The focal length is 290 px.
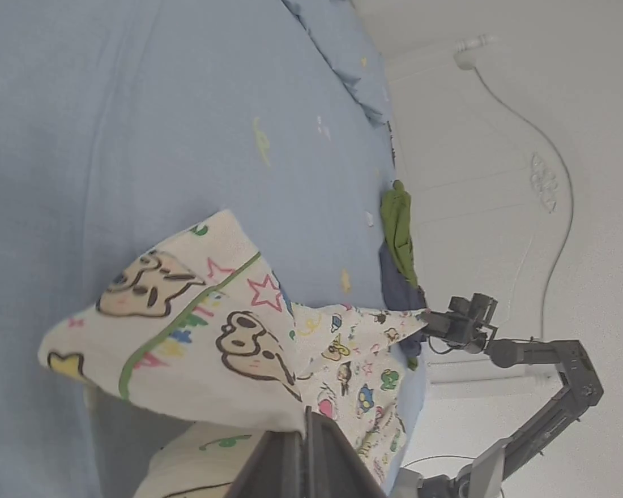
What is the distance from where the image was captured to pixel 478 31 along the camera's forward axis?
107.8 centimetres

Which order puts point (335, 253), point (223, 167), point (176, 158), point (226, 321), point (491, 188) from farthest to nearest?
1. point (491, 188)
2. point (335, 253)
3. point (223, 167)
4. point (176, 158)
5. point (226, 321)

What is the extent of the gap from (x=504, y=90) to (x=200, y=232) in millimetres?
1356

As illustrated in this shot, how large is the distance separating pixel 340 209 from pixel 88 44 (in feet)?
1.237

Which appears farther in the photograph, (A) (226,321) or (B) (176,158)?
(B) (176,158)

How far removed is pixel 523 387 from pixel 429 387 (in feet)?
1.141

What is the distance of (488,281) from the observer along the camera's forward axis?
38.02 inches

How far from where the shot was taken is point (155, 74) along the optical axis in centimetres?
16.9

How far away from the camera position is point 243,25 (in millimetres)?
287

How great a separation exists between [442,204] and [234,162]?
1.024 meters

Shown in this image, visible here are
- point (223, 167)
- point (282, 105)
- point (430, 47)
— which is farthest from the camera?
point (430, 47)

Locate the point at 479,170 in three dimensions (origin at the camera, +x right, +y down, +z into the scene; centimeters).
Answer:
(64.3, -30.7, 102.4)

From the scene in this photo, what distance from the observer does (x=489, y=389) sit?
0.894 meters

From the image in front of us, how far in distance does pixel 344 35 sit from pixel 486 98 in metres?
0.808

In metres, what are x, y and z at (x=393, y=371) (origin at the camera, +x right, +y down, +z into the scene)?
(0.152, 0.223, 0.503)

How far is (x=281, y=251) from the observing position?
0.275 m

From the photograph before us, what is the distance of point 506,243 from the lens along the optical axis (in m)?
0.952

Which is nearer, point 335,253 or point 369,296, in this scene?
point 335,253

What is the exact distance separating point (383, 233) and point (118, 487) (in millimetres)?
701

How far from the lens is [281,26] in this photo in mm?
385

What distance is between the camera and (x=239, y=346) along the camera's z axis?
0.100 m

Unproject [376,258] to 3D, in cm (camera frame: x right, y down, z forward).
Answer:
(13.4, 2.0, 60.1)

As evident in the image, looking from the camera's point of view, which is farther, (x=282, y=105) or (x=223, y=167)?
(x=282, y=105)
